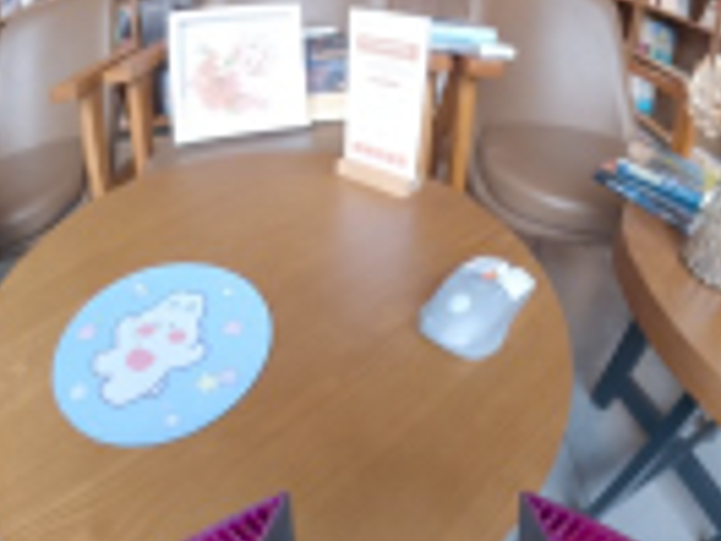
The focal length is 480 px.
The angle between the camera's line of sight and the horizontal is 38 degrees.
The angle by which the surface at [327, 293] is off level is 0 degrees.
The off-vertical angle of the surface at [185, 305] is 89 degrees.
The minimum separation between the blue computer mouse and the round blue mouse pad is 12.4 cm.
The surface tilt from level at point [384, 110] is 89 degrees.
